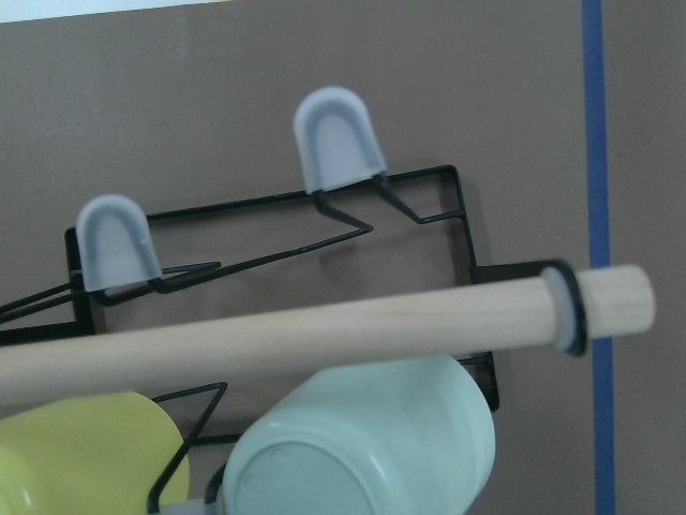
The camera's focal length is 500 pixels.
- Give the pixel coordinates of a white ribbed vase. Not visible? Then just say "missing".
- missing
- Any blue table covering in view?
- no
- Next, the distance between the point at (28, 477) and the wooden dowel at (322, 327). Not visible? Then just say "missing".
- 5.0 in
